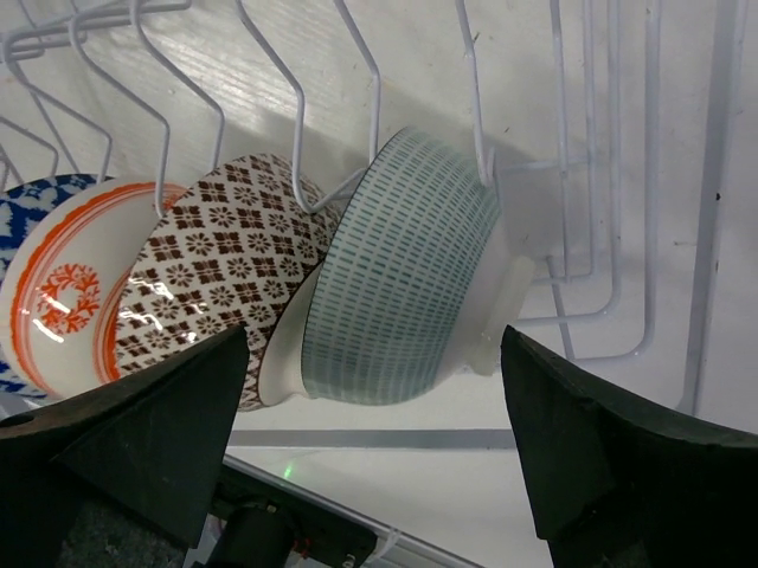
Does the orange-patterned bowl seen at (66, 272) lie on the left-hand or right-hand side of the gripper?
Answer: left
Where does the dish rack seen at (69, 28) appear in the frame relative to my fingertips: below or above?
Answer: above
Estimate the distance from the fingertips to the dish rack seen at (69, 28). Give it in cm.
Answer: 24.1
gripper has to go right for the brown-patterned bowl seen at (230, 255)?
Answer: no
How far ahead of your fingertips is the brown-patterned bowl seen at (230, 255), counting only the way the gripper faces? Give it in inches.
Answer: 0.9
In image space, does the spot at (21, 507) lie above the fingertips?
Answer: no
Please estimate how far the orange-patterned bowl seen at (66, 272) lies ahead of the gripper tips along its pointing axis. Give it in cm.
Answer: 2.8
